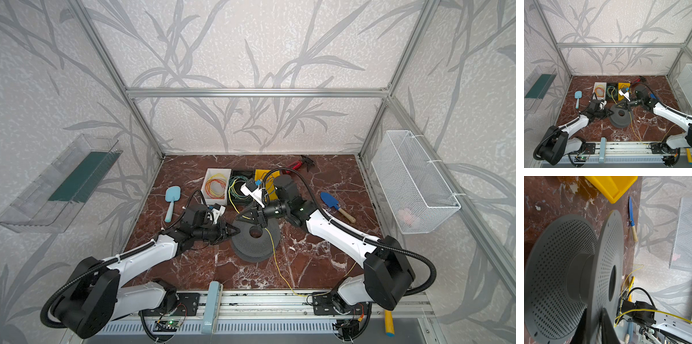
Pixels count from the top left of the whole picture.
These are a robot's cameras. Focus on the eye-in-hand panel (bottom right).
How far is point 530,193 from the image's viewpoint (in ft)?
0.328

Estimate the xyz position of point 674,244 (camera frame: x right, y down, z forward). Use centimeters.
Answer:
(34.6, -7.8, 55.6)

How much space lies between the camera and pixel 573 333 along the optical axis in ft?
0.527

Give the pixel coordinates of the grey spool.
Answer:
(563, 270)

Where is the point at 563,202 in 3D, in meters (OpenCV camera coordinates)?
(-0.072, -0.086, 0.140)

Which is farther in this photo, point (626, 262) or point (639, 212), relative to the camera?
point (639, 212)

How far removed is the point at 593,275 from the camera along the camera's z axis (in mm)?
67

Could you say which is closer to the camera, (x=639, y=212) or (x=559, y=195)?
(x=559, y=195)

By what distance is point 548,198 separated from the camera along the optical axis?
0.390 ft

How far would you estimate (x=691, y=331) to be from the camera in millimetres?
374

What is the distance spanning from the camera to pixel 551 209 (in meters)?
0.124

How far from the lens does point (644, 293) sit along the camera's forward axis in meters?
0.769

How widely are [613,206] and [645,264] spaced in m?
0.539

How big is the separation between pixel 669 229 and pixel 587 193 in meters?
0.630

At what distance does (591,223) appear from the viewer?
21.2 centimetres

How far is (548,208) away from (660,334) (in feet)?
1.833

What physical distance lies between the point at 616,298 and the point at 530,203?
189 mm

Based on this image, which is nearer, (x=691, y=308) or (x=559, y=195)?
(x=559, y=195)
